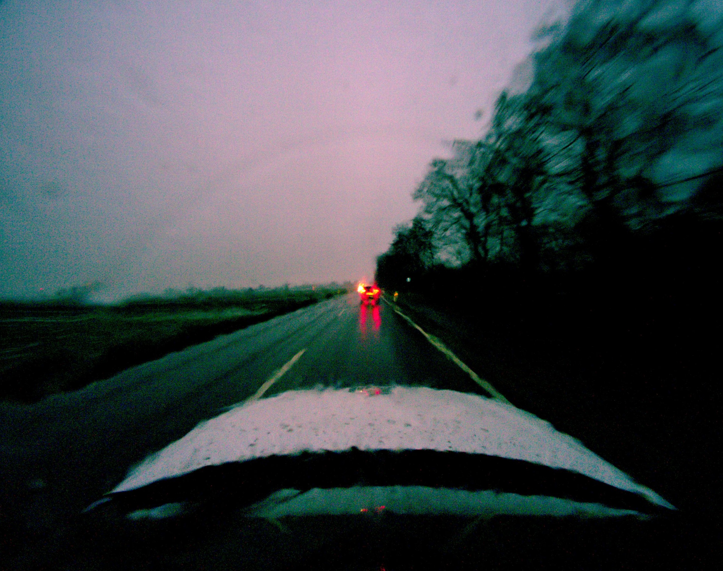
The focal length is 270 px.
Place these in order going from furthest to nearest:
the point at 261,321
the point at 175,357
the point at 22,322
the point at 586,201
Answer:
the point at 22,322, the point at 261,321, the point at 175,357, the point at 586,201

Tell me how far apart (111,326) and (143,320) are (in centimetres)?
378

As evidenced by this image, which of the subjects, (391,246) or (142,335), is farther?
(391,246)

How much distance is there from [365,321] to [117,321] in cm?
3070

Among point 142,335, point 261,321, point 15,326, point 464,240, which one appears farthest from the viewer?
point 15,326

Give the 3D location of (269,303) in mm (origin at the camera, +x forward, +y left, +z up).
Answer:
(42728, 15277, -3026)

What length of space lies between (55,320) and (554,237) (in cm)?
5769

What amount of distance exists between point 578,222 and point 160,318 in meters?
40.7

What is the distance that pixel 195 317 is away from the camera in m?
32.1

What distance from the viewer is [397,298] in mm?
27336

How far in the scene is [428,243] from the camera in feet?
86.7

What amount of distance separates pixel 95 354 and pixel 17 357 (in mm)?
4333

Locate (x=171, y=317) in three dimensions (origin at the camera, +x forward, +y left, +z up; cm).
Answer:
(3407, 2451, -413)

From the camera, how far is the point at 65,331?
82.8 feet

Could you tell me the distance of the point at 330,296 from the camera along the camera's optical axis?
46097 millimetres

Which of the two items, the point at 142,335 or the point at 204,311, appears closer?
the point at 142,335

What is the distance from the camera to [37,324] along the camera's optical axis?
3353cm

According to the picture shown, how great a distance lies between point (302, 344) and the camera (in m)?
7.10

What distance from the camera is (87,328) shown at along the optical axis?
87.6ft

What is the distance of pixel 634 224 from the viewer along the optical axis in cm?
658

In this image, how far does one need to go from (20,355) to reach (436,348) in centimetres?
2159

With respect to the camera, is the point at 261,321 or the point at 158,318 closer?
the point at 261,321

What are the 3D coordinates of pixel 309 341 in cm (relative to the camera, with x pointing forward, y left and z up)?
(757, 161, -160)
